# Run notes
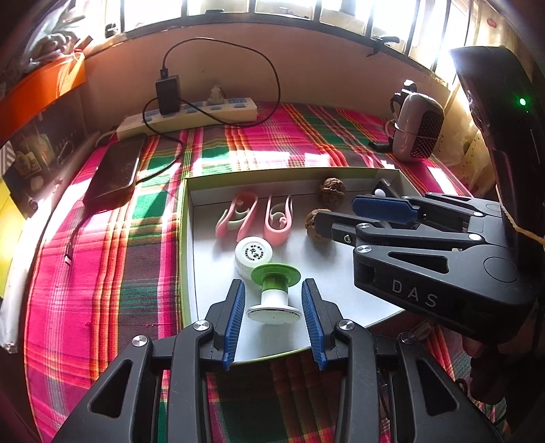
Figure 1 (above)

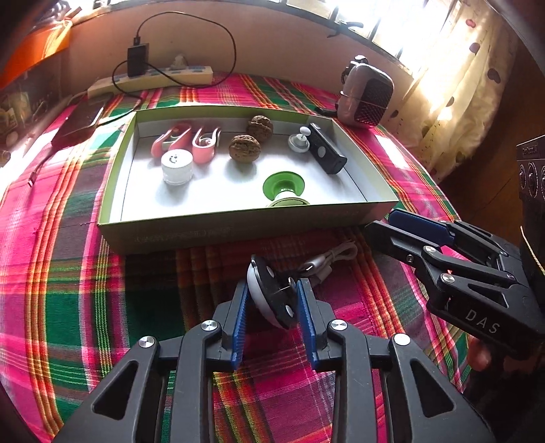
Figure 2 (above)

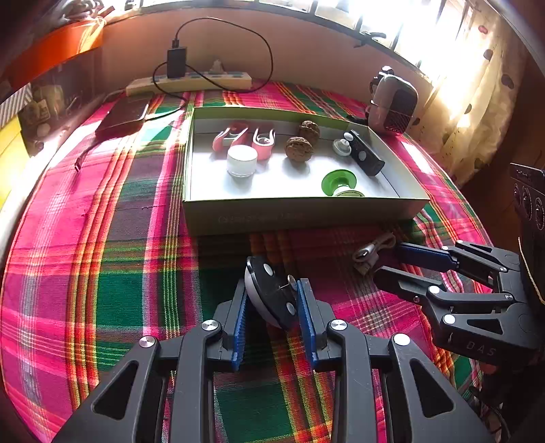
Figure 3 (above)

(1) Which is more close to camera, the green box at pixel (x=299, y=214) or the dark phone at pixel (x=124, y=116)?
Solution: The green box is closer.
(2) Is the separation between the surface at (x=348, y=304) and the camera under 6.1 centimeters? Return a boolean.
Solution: false
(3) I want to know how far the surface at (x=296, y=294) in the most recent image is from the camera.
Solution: That's 11.2 centimeters.
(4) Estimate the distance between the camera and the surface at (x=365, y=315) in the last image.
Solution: 13.1 centimeters or so.
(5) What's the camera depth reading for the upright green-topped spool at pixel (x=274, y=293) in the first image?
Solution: Estimated at 11.3 centimeters.
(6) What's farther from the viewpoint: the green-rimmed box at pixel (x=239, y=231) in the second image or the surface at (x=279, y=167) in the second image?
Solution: That's the surface at (x=279, y=167) in the second image.
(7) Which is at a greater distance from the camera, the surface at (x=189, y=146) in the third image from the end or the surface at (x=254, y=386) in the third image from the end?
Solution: The more distant is the surface at (x=189, y=146) in the third image from the end.
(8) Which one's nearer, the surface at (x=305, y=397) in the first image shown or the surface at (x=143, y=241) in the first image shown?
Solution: The nearer one is the surface at (x=305, y=397) in the first image shown.
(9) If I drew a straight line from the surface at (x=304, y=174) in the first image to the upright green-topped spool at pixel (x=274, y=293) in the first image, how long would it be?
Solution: Around 12.4 centimeters, point to point.
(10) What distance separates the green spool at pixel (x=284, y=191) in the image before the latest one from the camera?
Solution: Approximately 14.9 centimeters.
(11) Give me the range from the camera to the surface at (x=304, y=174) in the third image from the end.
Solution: 19.4 centimeters or so.
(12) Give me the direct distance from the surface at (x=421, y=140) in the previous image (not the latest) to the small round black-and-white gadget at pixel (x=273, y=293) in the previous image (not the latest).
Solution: Roughly 82.2 centimeters.
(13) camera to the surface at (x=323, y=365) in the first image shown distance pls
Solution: Roughly 6.5 centimeters from the viewpoint.
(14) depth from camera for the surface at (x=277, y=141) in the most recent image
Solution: Estimated at 23.2 centimeters.
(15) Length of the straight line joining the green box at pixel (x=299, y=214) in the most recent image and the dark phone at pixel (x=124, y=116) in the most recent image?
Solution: Approximately 27.6 centimeters.
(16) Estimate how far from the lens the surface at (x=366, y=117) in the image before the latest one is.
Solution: Depth: 32.8 centimeters.
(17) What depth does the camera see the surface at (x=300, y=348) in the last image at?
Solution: Roughly 11.1 centimeters.
